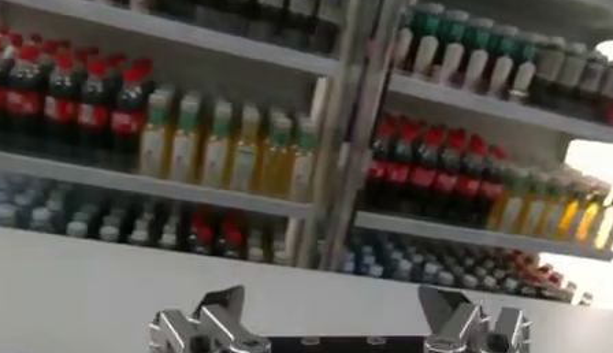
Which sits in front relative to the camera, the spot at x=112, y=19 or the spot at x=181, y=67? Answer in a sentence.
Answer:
Looking at the spot at x=112, y=19 and the spot at x=181, y=67, the camera sits closer to the spot at x=112, y=19.
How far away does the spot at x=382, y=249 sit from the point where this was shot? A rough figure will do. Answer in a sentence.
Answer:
The spot at x=382, y=249 is at a depth of 1.3 m.
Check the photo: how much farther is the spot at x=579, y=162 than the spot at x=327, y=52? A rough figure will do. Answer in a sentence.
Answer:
Relative to the camera, the spot at x=579, y=162 is deeper than the spot at x=327, y=52 by 0.5 m.
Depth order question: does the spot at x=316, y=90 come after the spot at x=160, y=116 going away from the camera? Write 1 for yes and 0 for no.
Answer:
1
